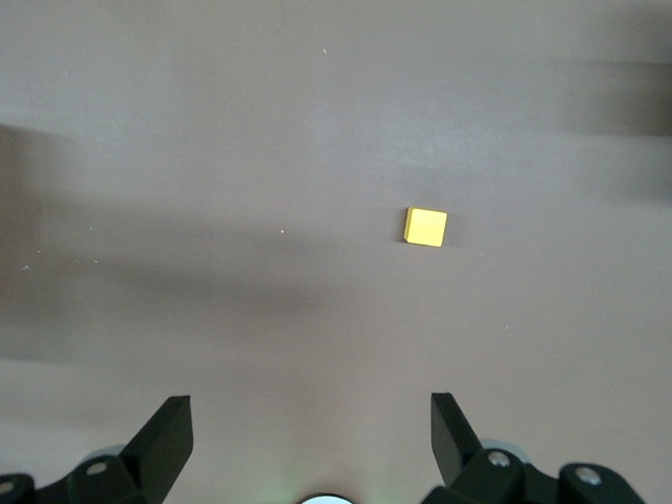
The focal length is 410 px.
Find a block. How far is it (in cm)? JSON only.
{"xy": [427, 226], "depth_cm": 58.6}
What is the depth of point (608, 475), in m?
0.095
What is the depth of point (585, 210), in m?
0.616
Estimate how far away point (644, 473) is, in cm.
68.5
